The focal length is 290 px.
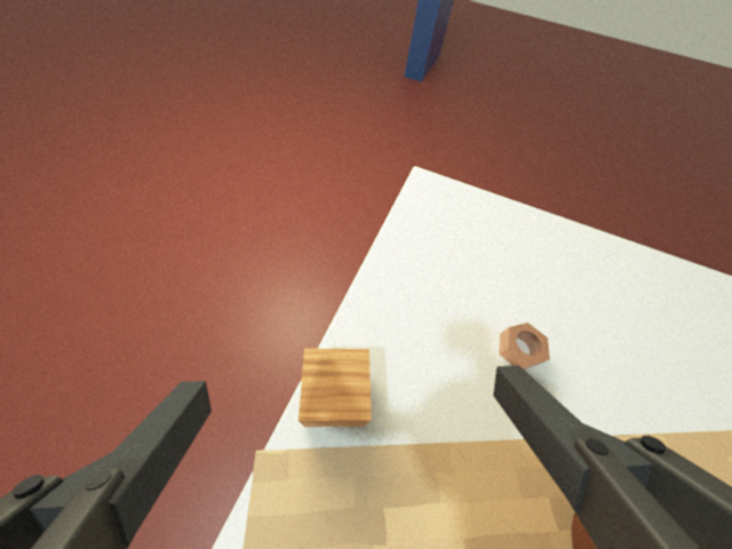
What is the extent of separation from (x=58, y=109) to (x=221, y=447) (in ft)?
6.673

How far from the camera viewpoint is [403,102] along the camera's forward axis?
77.46 inches

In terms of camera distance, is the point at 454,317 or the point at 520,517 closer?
the point at 520,517

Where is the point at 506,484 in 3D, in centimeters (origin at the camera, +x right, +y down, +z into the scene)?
(11.2, 16.8, 23.1)

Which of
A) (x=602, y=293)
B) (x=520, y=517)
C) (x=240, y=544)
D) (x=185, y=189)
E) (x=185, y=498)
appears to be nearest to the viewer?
(x=240, y=544)

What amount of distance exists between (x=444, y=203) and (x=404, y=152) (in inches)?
55.73

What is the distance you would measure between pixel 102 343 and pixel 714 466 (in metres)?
1.383

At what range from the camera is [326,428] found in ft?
0.790

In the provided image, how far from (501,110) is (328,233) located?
1652 mm

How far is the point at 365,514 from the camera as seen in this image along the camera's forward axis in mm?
213

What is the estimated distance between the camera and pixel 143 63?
1920 millimetres

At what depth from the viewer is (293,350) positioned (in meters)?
1.013

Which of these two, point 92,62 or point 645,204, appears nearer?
point 645,204

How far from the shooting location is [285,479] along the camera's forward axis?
0.220m

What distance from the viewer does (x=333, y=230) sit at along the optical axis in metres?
1.317

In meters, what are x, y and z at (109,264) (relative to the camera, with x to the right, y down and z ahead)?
(-0.994, -0.038, 1.121)

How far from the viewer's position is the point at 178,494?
0.781 meters

